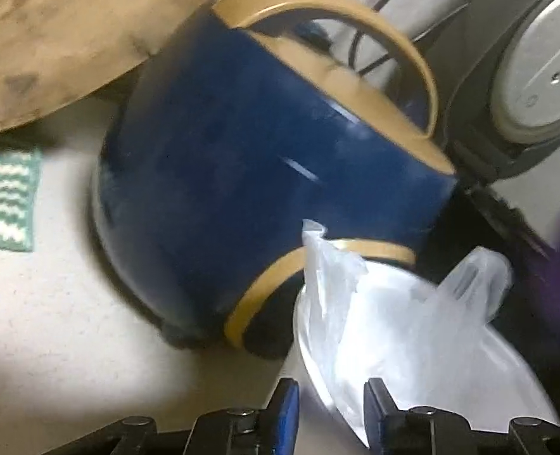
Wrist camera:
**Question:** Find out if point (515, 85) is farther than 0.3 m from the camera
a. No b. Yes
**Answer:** b.

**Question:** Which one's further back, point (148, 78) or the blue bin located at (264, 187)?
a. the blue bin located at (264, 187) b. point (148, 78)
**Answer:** b.

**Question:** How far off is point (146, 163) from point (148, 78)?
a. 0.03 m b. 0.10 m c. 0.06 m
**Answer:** c.

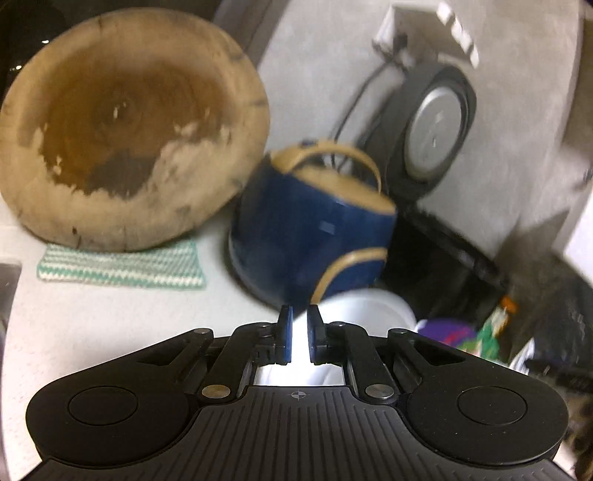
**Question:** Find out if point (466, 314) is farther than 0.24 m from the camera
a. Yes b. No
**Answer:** a.

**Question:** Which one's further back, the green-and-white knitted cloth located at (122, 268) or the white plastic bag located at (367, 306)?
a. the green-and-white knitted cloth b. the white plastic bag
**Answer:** a.

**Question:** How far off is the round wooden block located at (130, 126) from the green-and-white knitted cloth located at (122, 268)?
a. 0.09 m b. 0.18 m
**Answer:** b.

